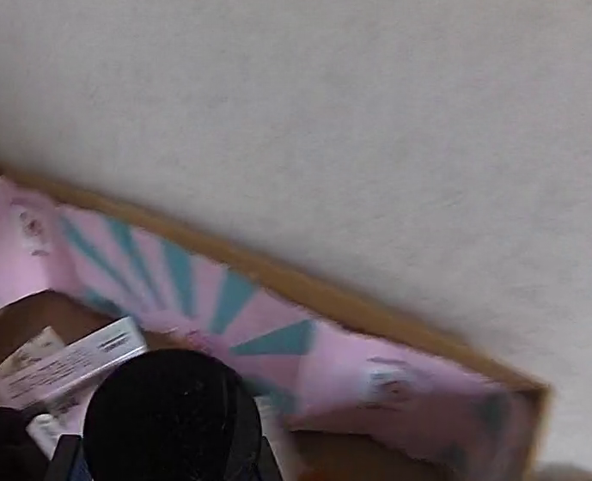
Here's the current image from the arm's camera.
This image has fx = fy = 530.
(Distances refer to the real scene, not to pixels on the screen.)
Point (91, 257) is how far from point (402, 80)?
The distance is about 19.2 centimeters.
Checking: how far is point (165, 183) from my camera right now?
I'd estimate 23.0 centimeters.
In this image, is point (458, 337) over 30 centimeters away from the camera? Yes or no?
no
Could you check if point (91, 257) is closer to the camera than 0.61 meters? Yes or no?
yes
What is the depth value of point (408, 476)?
Approximately 24.0 centimeters.
